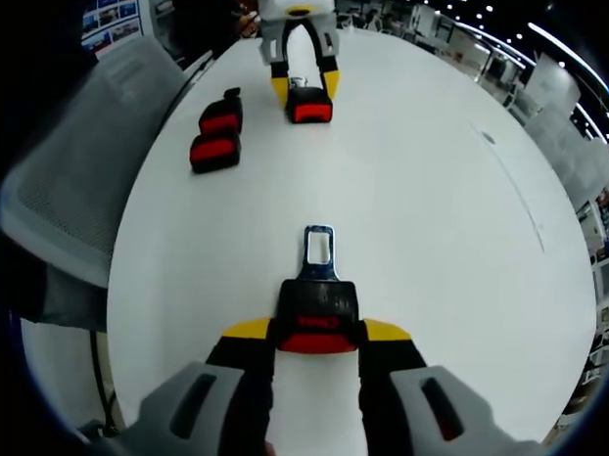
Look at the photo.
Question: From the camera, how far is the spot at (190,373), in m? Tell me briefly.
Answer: The camera is 0.050 metres from the spot at (190,373).

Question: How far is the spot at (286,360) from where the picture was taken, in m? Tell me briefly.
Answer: I'd say 0.118 metres.

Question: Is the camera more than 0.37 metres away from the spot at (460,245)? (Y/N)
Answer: N

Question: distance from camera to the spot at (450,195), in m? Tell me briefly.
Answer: The camera is 0.188 metres from the spot at (450,195).

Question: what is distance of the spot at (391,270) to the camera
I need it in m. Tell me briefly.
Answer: Around 0.149 metres.

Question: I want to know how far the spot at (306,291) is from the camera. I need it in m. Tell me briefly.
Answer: Its depth is about 0.118 metres.

